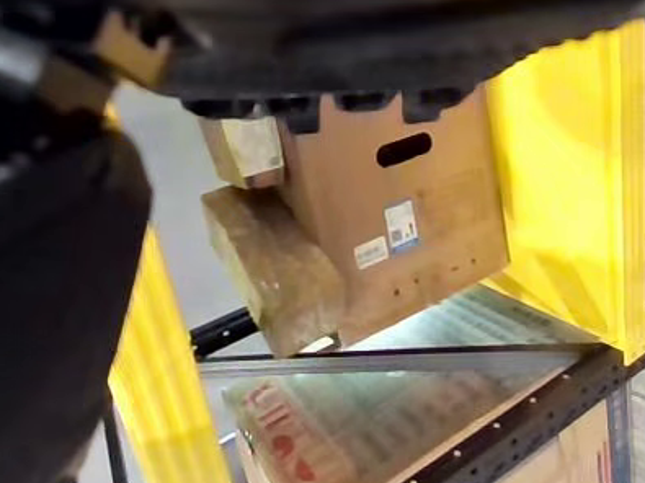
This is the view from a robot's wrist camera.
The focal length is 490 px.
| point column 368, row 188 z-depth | 584 millimeters |
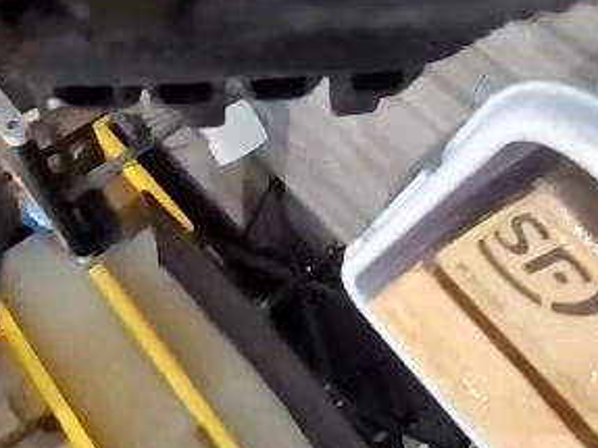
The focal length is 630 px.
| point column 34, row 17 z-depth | 52 millimeters |
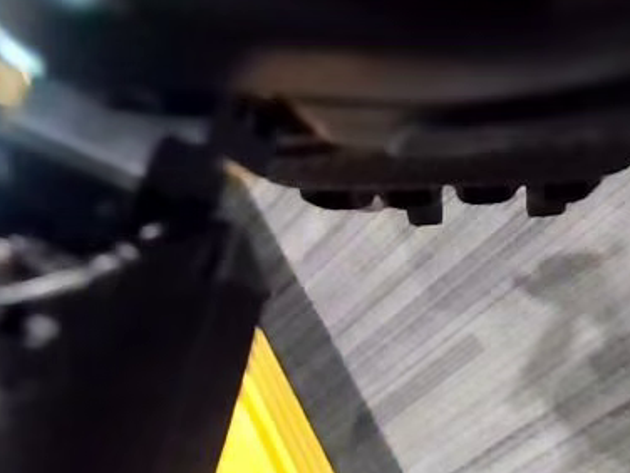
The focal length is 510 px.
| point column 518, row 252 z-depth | 618 millimeters |
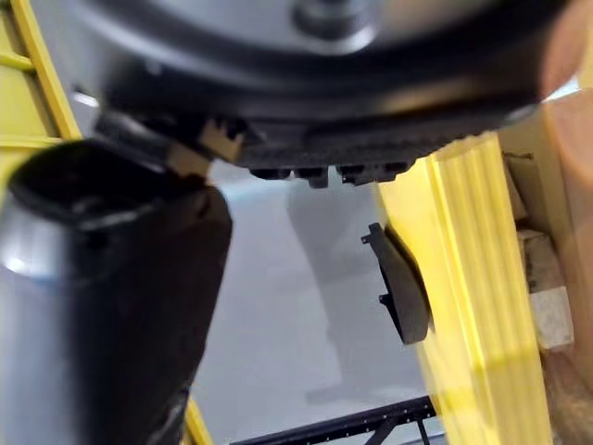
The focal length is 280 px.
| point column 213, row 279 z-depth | 61 millimeters |
